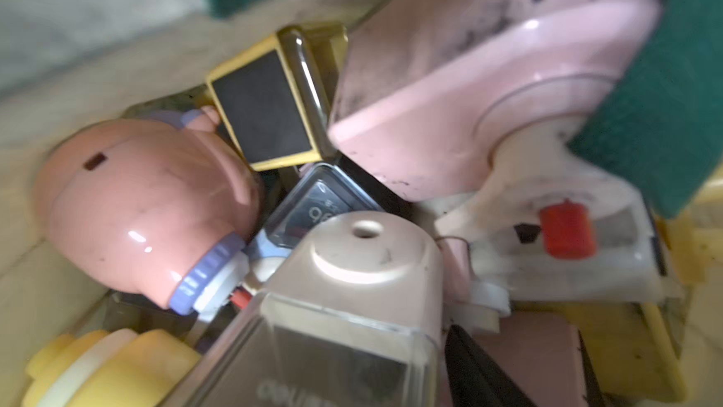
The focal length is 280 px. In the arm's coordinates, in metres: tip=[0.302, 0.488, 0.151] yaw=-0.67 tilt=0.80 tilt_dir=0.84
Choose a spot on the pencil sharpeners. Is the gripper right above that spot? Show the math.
Pencil sharpeners: at (366, 259)
Going straight down, the gripper lands at: (349, 350)
Gap right in the image: about 0.003 m
Gap up in the image: about 0.025 m
Image right, in the arm's axes = (cos(yaw), sin(yaw)) = (cos(-0.67), sin(-0.67)) = (0.784, -0.621)
Image up, in the arm's axes = (-sin(yaw), cos(yaw)) = (0.621, 0.784)
Move = gap right * image right + gap up * image up = 0.003 * (0.784, -0.621) + 0.025 * (0.621, 0.784) = (0.018, 0.018) m
New position = tip + move = (0.302, 0.488) + (0.018, 0.018) = (0.320, 0.506) m
Length of the move = sqrt(0.018^2 + 0.018^2) = 0.025 m
Lined up (within 0.02 m)? 0.025 >= 0.02, so no
